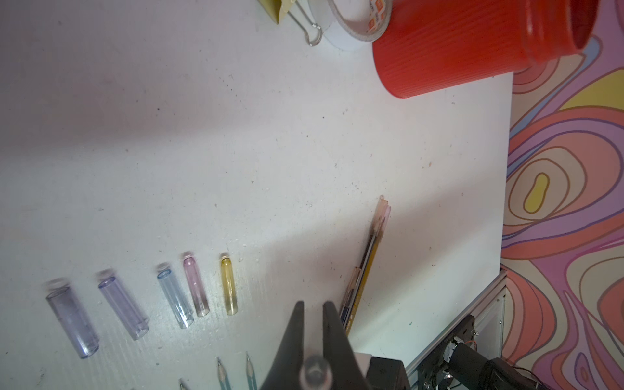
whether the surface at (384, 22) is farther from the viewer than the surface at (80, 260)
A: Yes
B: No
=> A
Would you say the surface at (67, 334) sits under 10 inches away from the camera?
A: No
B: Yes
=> B
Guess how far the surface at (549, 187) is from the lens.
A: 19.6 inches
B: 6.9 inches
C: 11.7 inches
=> A
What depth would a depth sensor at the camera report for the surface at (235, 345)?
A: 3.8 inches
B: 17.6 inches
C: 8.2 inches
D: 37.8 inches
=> C
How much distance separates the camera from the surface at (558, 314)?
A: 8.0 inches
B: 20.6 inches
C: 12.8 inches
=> B
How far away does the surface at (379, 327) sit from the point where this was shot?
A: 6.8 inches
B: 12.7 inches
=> B
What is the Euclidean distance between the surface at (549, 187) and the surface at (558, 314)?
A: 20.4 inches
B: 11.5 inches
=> B
